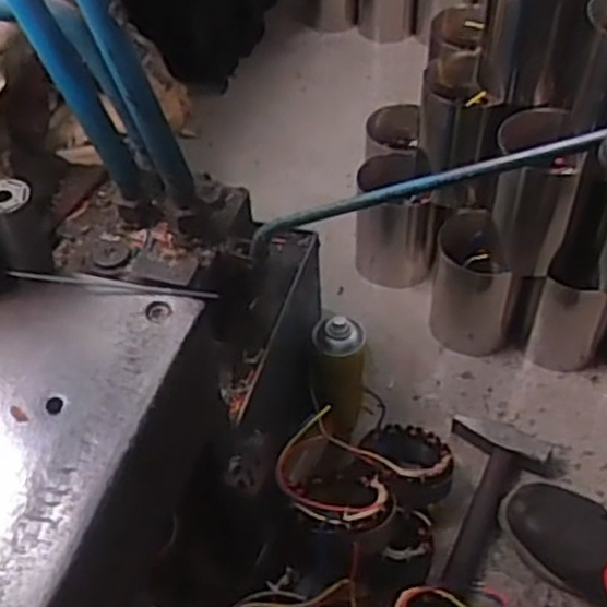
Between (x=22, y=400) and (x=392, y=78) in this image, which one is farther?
(x=392, y=78)

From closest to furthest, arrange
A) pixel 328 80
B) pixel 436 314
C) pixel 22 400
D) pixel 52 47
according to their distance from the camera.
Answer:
pixel 22 400
pixel 52 47
pixel 436 314
pixel 328 80

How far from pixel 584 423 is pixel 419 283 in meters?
0.321

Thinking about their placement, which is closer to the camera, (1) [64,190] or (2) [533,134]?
(1) [64,190]

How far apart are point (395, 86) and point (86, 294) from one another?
113.3cm

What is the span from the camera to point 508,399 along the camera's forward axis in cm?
106.7

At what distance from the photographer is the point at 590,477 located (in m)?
0.981

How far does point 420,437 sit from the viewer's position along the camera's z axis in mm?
993

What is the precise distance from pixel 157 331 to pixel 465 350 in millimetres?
632

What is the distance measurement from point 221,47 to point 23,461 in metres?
1.280

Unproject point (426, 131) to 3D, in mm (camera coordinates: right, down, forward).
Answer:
(173, -241, 1156)

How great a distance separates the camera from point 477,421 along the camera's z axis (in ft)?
3.302

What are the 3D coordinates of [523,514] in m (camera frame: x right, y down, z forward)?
(0.251, 0.241, 0.918)

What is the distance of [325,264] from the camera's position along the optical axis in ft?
3.898

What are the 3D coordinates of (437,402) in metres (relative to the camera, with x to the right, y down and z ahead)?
(0.177, 0.131, 1.072)

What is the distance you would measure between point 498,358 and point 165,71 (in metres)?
0.830

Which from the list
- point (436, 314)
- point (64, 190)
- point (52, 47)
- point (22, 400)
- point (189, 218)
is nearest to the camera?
point (22, 400)

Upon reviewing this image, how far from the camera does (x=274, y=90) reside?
1.593 meters

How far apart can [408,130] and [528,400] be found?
50.4cm

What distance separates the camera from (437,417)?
41.60 inches

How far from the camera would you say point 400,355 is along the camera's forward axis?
3.662ft

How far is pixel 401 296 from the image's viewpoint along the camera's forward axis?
47.21 inches

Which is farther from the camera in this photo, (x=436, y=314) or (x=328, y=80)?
(x=328, y=80)
